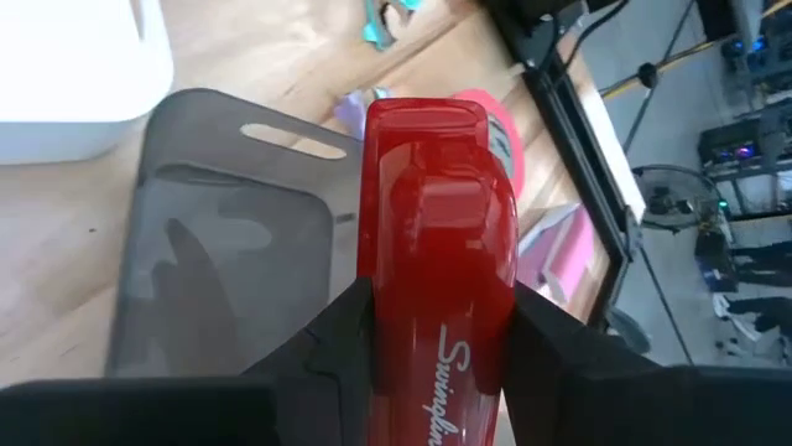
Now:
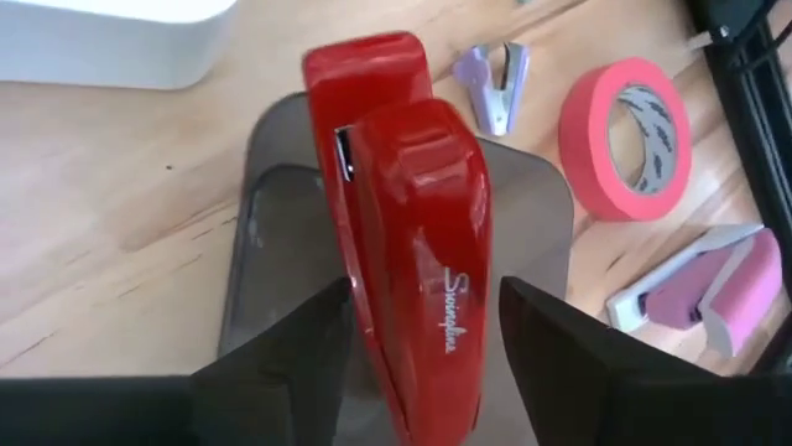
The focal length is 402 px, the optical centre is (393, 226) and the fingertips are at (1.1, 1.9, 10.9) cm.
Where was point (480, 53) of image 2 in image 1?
[355, 99]
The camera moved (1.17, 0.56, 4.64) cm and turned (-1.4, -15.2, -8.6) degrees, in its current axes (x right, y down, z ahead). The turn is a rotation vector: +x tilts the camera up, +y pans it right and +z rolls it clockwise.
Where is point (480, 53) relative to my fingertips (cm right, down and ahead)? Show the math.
In image 1: (355, 99)
Lens distortion: small
Corrected for the turn = (355, 99) rotated by (1.4, 15.2, 8.6) degrees = (483, 90)
Shift in y = 90 − 53 = 37 px
Pixels from centre = 90 − 226 = -136 px
Depth = (focal length × move down − pixels from centre × move ahead) / shift = (402 × 0.56 − (-136) × 4.64) / 37 = (225.12 − (-631.04)) / 37 = 856.16 / 37 = 23.1 cm
Right of the camera = (x − centre x) × depth / focal length = (480 − 393) × 23.1 / 402 = 5.0 cm
Down from the camera = (y − centre y) × depth / focal length = (53 − 226) × 23.1 / 402 = -9.9 cm
From the fingertips = (right, down, depth) − fingertips = (5.0, -9.9, 23.1) − (1.1, 1.9, 10.9) = (3.9, -11.8, 12.2) cm
Between the fingers? no
